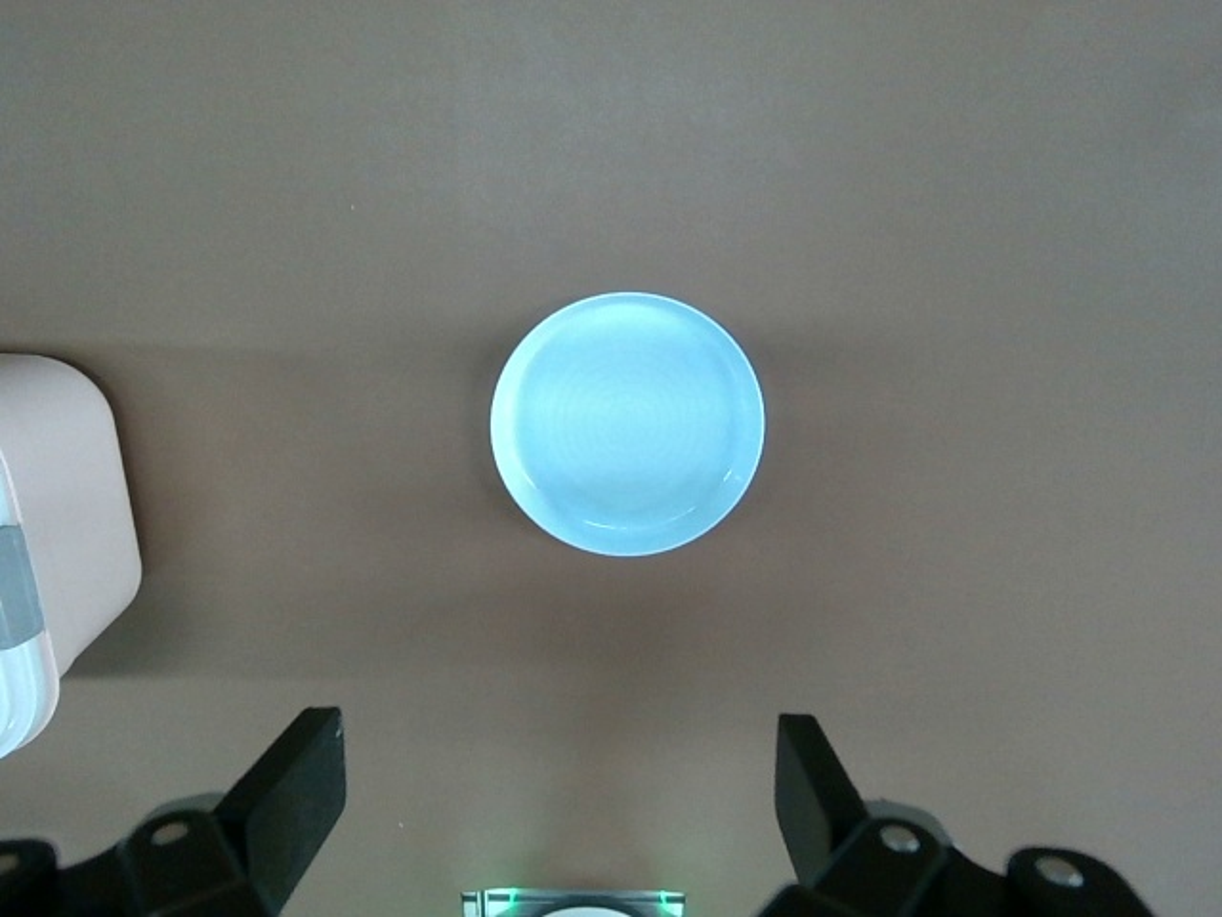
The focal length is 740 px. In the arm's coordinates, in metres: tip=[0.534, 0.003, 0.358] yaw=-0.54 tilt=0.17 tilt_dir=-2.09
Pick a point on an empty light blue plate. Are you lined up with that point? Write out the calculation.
Empty light blue plate: pixel (627, 423)
Going straight down, the gripper lands at: (592, 400)
Error right in the image ≈ 0.023 m
Error up in the image ≈ -0.018 m
Image right, in the arm's axes = (cos(yaw), sin(yaw)) = (cos(-0.54), sin(-0.54)) = (0.858, -0.514)
Image up, in the arm's axes = (-sin(yaw), cos(yaw)) = (0.514, 0.858)
Move = error right · image right + error up · image up = 0.023 · (0.858, -0.514) + (-0.018) · (0.514, 0.858) = (0.010, -0.027) m
Target = tip + move = (0.534, 0.003) + (0.010, -0.027) = (0.544, -0.024) m
Distance to move = √(0.010² + (-0.027)²) = 0.029 m
Lined up (within 0.02 m)? 0.029 ≥ 0.02, so no
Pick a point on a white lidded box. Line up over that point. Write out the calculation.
White lidded box: pixel (46, 533)
Going straight down, the gripper lands at: (592, 400)
Error right in the image ≈ -0.305 m
Error up in the image ≈ -0.048 m
Image right, in the arm's axes = (cos(yaw), sin(yaw)) = (cos(-0.54), sin(-0.54)) = (0.858, -0.514)
Image up, in the arm's axes = (-sin(yaw), cos(yaw)) = (0.514, 0.858)
Move = error right · image right + error up · image up = -0.305 · (0.858, -0.514) + (-0.048) · (0.514, 0.858) = (-0.286, 0.116) m
Target = tip + move = (0.534, 0.003) + (-0.286, 0.116) = (0.248, 0.119) m
Distance to move = √((-0.286)² + 0.116²) = 0.309 m
Already lined up (within 0.02 m)? 0.309 ≥ 0.02, so no
